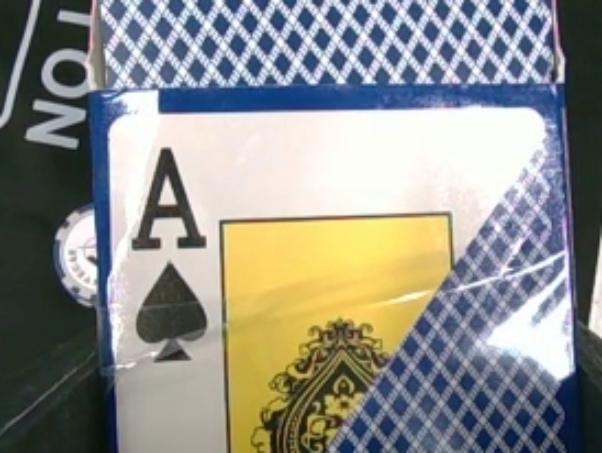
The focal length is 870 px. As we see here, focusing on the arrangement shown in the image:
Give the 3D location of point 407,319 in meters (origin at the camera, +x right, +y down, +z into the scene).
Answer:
(0.014, 0.013, 0.116)

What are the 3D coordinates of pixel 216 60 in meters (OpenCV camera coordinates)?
(-0.011, -0.023, 0.120)

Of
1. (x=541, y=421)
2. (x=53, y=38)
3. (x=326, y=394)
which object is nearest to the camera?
(x=541, y=421)

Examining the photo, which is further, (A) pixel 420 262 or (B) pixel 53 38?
(B) pixel 53 38

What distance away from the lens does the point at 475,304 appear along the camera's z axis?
116mm

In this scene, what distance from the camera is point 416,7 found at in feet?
0.400

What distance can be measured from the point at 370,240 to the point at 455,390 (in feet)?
0.076

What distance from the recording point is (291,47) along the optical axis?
12.1 centimetres

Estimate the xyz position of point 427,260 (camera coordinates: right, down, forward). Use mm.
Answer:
(17, 5, 117)

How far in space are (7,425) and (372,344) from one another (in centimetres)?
4.6

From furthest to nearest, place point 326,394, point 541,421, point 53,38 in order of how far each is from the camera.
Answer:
1. point 53,38
2. point 326,394
3. point 541,421

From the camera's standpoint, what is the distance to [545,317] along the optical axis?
116 mm

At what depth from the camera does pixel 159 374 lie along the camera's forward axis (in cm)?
11.3

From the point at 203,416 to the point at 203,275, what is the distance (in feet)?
0.060

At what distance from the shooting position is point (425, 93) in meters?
0.120

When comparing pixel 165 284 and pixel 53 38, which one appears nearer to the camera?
pixel 165 284

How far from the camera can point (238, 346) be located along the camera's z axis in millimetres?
115

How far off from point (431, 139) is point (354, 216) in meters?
0.015

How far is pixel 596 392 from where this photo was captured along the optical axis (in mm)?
107

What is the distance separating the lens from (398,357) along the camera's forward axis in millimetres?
115
